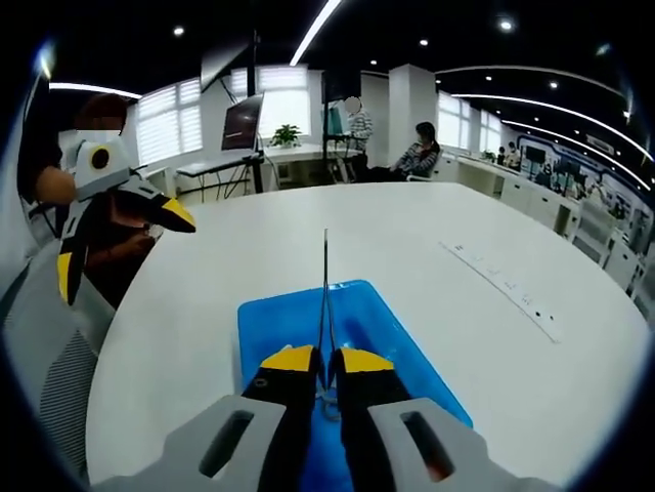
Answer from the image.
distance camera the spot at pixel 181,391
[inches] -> 5.2 in.
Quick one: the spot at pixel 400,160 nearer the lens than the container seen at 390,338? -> Nope.
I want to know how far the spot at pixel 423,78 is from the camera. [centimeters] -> 297.5 cm.
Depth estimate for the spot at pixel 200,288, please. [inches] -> 10.3 in.
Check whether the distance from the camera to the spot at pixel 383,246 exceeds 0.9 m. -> Nope.
